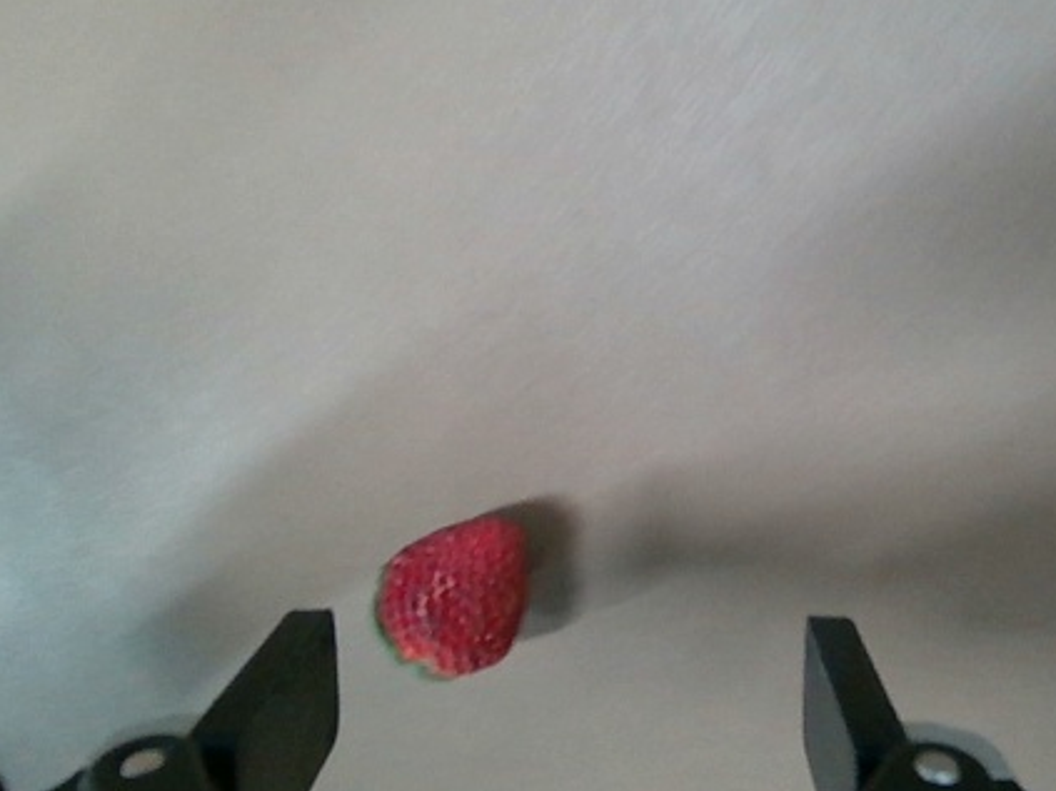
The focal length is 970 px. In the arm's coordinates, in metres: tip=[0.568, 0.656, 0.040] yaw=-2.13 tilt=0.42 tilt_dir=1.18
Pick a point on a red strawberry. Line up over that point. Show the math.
Red strawberry: pixel (453, 592)
Spot straight below the gripper: (658, 558)
Offset right in the picture ≈ -0.033 m
Offset up in the picture ≈ 0.000 m
Picture right, in the arm's axes = (cos(yaw), sin(yaw)) = (cos(-2.13), sin(-2.13)) = (-0.531, -0.848)
Picture up, in the arm's axes = (-sin(yaw), cos(yaw)) = (0.848, -0.531)
Move = offset right * picture right + offset up * picture up = -0.033 * (-0.531, -0.848) + 0.000 * (0.848, -0.531) = (0.018, 0.028) m
Target = tip + move = (0.568, 0.656) + (0.018, 0.028) = (0.586, 0.684) m
Length of the move = sqrt(0.018^2 + 0.028^2) = 0.033 m
Already lined up (within 0.02 m)? 0.033 >= 0.02, so no
